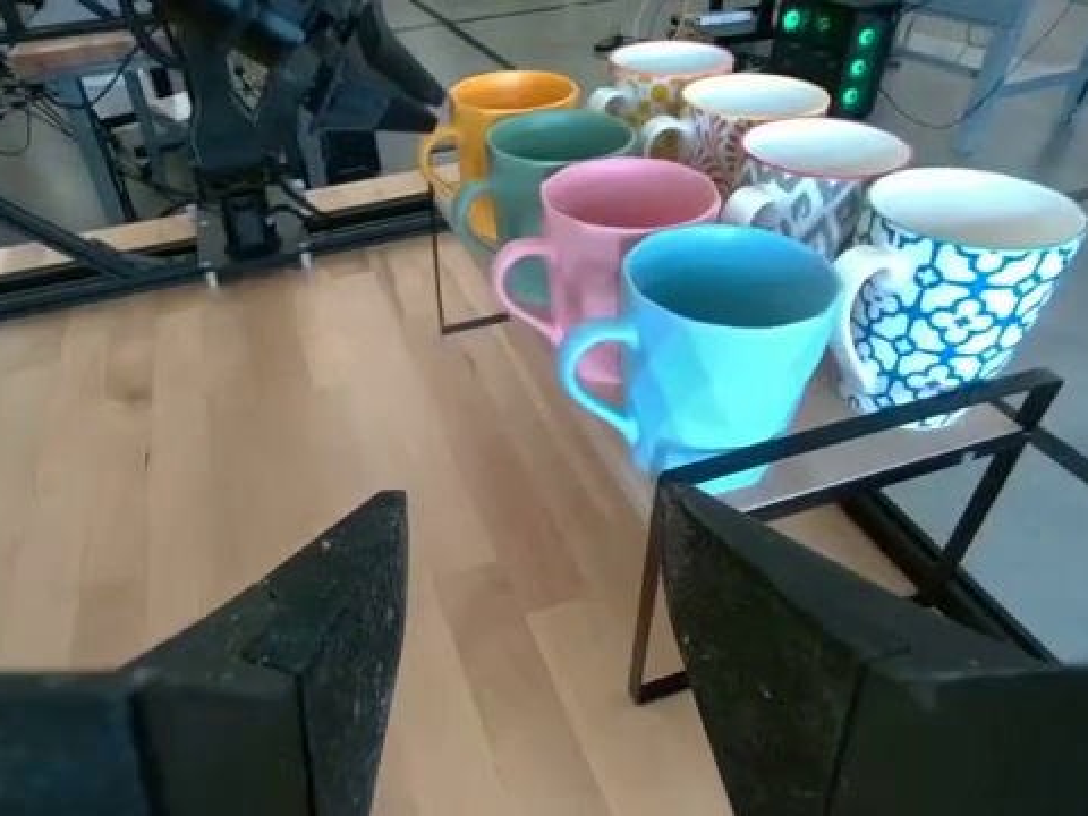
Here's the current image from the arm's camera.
Q1. Check whether the mug at [719, 329] measures more than 160 millimetres from side to side.
A1. No

Q2. How far apart, point to point, are the cup at [613, 200] and the handle at [599, 332]? Answer in mm. Digits only.
A2. 123

Q3. the handle at [599, 332] or the cup at [613, 200] nearer to camera
A3. handle

Q4. camera to the mug at [719, 329] distance pls
Answer in mm. Digits only.
A4. 280

